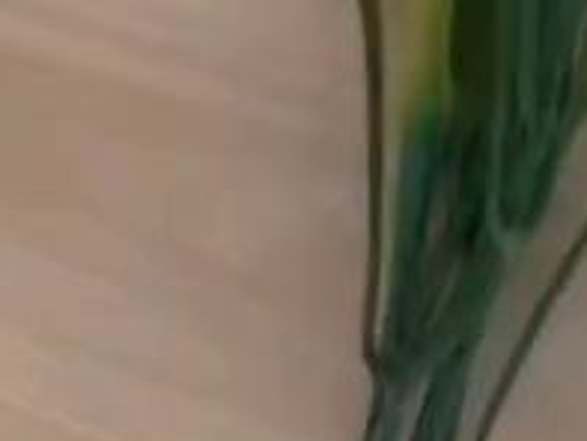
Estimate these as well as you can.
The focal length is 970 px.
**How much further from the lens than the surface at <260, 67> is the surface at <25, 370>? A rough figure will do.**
3 centimeters.

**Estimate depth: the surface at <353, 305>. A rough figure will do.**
16 centimeters.

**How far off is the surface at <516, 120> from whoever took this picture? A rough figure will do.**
15 centimeters.

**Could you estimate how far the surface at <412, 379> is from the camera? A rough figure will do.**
17 centimeters.

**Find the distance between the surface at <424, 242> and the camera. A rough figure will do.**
16 centimeters.

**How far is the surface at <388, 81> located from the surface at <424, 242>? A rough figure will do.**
3 centimeters.

